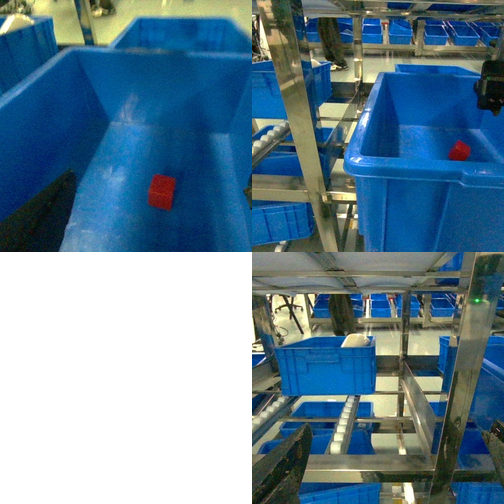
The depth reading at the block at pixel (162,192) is 29.6 centimeters.
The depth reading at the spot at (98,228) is 30.7 centimeters.
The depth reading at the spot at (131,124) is 48.8 centimeters.
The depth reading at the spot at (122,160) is 41.0 centimeters.
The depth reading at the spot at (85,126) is 47.4 centimeters.
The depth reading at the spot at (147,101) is 44.2 centimeters.
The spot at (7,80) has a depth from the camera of 60.9 centimeters.
